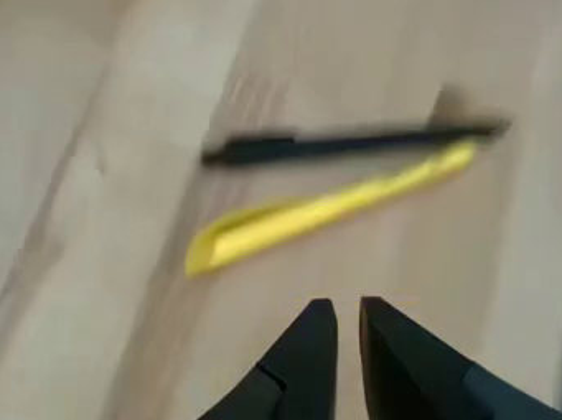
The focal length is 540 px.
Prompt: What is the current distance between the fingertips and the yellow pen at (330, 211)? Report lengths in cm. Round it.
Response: Estimated at 11 cm.

